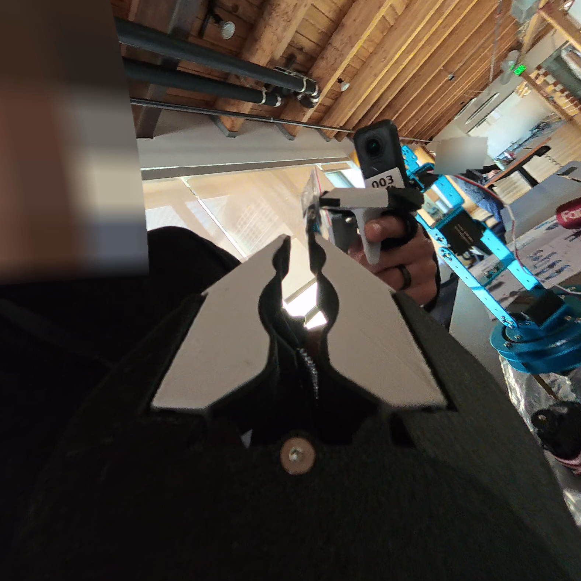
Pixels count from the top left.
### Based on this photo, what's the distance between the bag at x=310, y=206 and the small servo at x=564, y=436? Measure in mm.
293 millimeters.

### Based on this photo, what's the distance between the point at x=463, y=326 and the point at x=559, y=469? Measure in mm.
399 millimeters.

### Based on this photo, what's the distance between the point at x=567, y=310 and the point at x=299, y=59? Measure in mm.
3810 millimeters.

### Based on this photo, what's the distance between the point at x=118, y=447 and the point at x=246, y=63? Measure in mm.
2704 millimeters.

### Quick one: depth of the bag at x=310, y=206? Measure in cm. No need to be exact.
18 centimeters.

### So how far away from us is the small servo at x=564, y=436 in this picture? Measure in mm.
257 millimeters.

